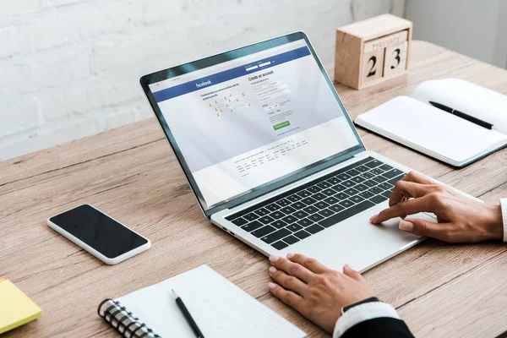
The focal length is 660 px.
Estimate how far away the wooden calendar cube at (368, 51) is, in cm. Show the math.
Edges: (335, 51), (409, 51)
True size across the line of sight ≈ 19.1 cm
Size in the image = 409 - 335 = 74 px
Distance from the camera = focal length * true size / size in the image = 660 * 19.1 / 74 = 170.4 cm
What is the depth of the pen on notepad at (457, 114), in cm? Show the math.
Edges: (428, 102), (492, 127)
True size across the line of sight ≈ 15.6 cm
Size in the image = sqrt((492 - 428)^2 + (127 - 102)^2) = 69 px
Distance from the camera = focal length * true size / size in the image = 660 * 15.6 / 69 = 149.2 cm
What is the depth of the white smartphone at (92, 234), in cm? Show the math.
Edges: (46, 222), (150, 246)
True size across the line of sight ≈ 18.1 cm
Size in the image = sqrt((150 - 46)^2 + (246 - 222)^2) = 107 px
Distance from the camera = focal length * true size / size in the image = 660 * 18.1 / 107 = 111.6 cm
